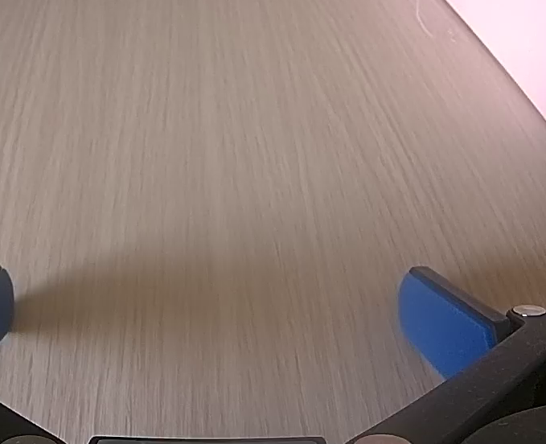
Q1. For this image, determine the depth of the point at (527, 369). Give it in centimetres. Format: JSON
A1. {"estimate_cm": 8}

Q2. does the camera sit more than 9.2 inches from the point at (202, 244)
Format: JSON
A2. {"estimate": false}

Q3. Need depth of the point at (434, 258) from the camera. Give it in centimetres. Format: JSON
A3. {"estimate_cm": 18}

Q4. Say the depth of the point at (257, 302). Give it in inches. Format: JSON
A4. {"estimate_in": 6}

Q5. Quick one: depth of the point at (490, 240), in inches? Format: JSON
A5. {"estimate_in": 7}

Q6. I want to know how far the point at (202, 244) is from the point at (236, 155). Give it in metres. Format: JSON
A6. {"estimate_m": 0.04}

